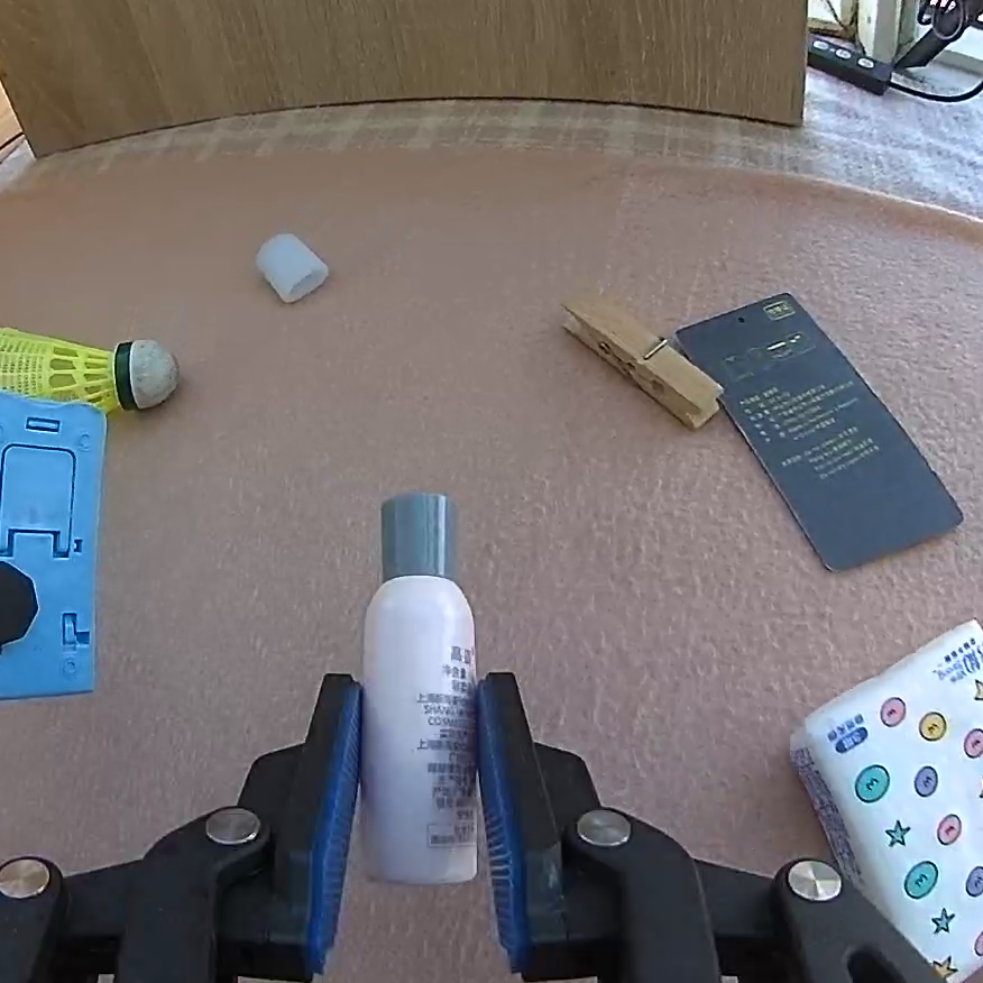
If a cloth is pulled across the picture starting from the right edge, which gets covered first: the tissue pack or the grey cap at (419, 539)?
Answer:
The tissue pack.
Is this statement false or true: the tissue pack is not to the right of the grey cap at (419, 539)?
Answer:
False.
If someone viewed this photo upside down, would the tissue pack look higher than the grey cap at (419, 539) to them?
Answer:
Yes.
